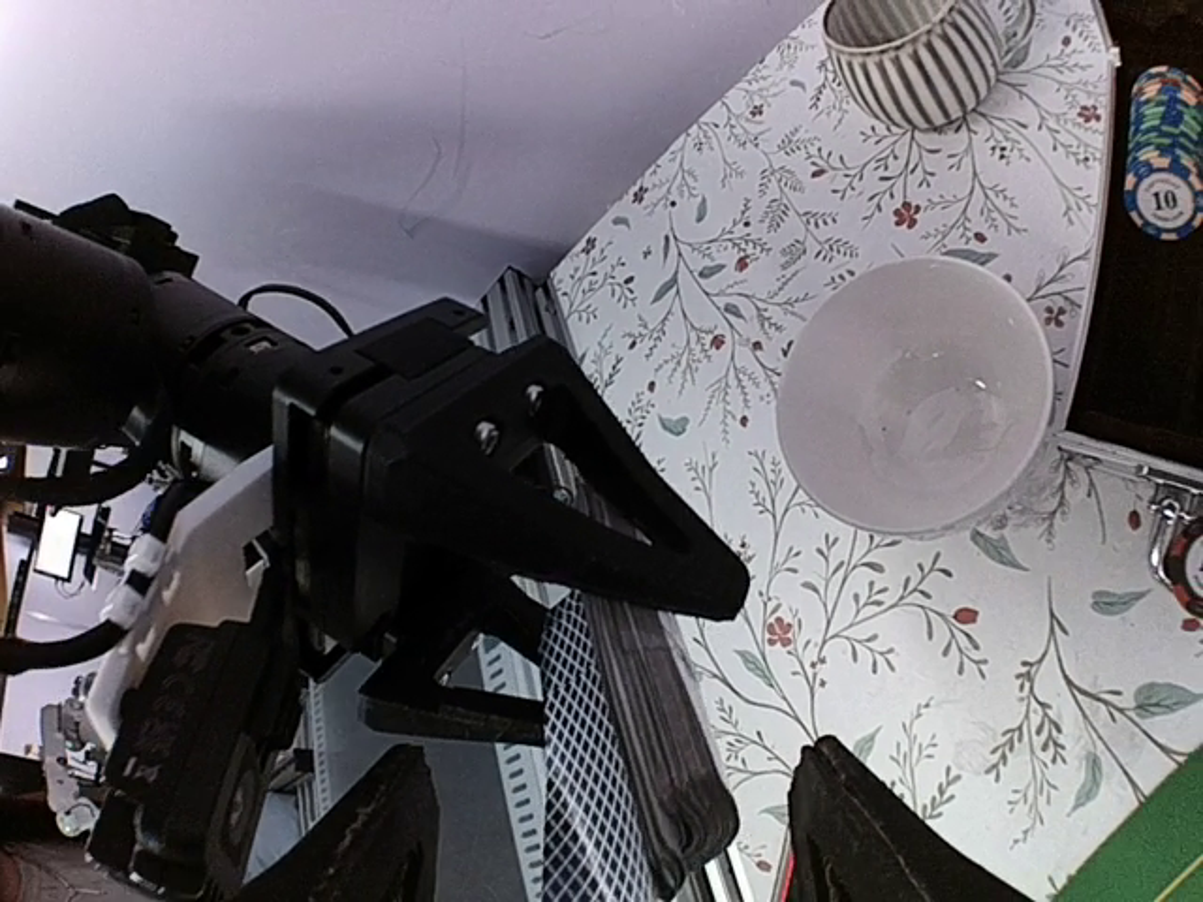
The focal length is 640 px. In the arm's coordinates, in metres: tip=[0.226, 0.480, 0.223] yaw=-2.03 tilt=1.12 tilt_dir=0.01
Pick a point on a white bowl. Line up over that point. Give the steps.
White bowl: at (916, 384)
Spot straight below the gripper: (653, 773)
Gap right in the image ≈ 0.022 m
Gap up in the image ≈ 0.150 m
Image right, in the arm's axes = (cos(yaw), sin(yaw)) = (cos(-2.03), sin(-2.03)) = (-0.443, -0.896)
Image up, in the arm's axes = (-sin(yaw), cos(yaw)) = (0.896, -0.443)
Move = gap right * image right + gap up * image up = 0.022 * (-0.443, -0.896) + 0.150 * (0.896, -0.443) = (0.125, -0.086) m
New position = tip + move = (0.226, 0.480) + (0.125, -0.086) = (0.351, 0.394) m
Distance to move = sqrt(0.125^2 + (-0.086)^2) = 0.152 m
Lined up before the move (within 0.02 m)? 0.152 >= 0.02, so no
